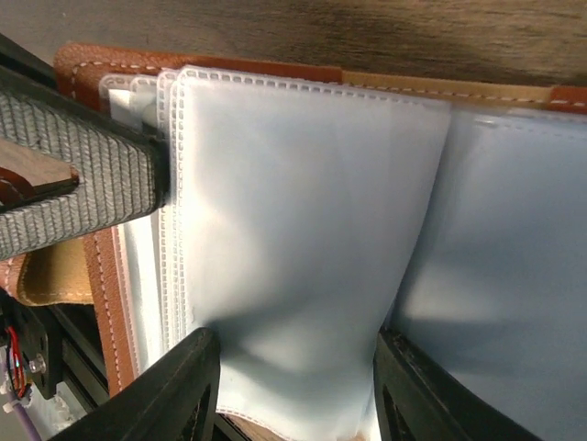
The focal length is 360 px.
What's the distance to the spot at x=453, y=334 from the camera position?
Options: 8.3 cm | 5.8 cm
8.3 cm

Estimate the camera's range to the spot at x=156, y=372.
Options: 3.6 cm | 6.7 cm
6.7 cm

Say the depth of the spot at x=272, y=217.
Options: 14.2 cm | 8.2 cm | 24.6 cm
8.2 cm

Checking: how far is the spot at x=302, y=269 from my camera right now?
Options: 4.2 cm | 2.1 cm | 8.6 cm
8.6 cm

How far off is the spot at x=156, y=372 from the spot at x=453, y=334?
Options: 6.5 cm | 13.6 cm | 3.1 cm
6.5 cm

